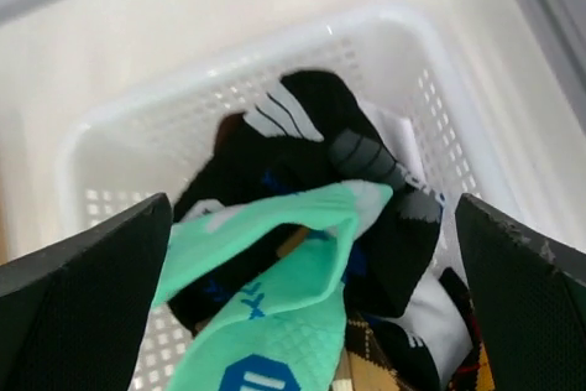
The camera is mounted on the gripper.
- Do I correct left or right to get aligned with the white basket @ (144, 142)? Format: JSON
- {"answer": "left"}
- Does the mint-green knitted sock @ (256, 369) appear on the right-hand side relative to the gripper? Format: JSON
- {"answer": false}
- Depth of the mint-green knitted sock @ (256, 369) from the viewer (mm)? Format: JSON
- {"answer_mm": 256}
- With 100 millimetres more along my pointing direction, would I still be short of the white basket @ (144, 142)? Format: JSON
- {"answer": true}
